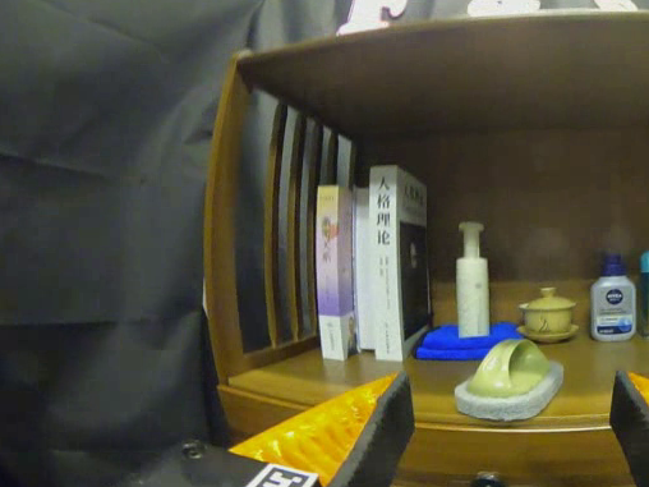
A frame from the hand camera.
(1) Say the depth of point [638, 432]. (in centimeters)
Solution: around 8.8 cm
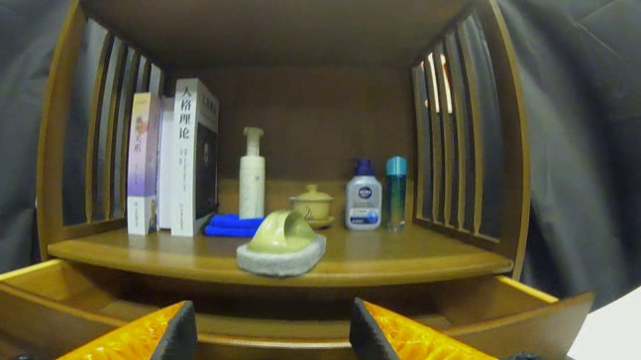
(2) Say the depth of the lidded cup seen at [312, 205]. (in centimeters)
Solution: around 54.5 cm
